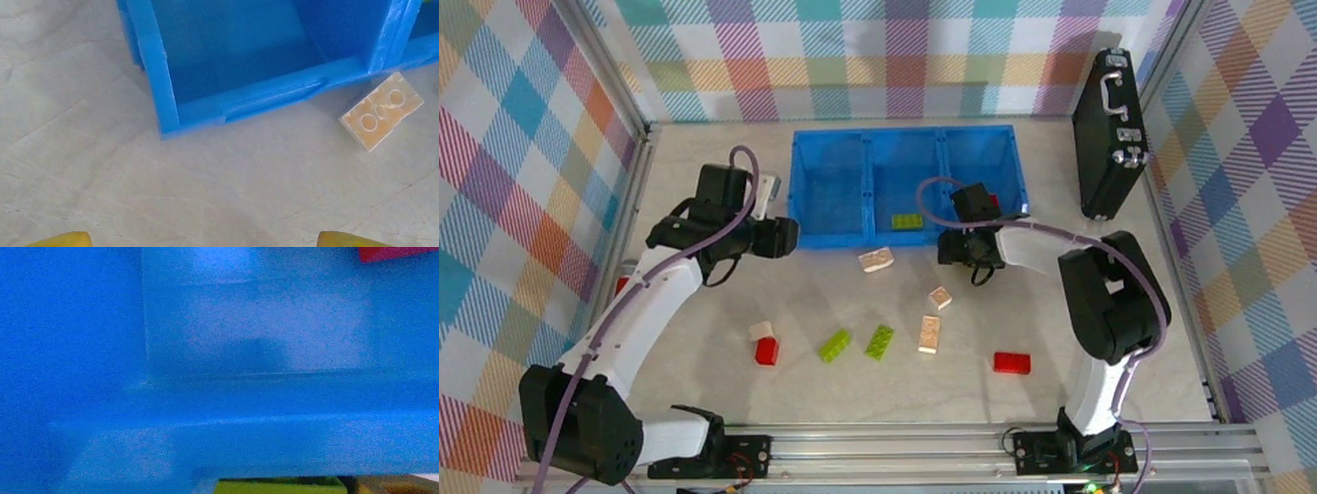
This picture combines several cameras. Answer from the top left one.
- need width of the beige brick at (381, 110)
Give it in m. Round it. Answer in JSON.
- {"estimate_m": 0.03}
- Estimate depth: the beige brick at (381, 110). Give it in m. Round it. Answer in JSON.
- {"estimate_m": 0.27}
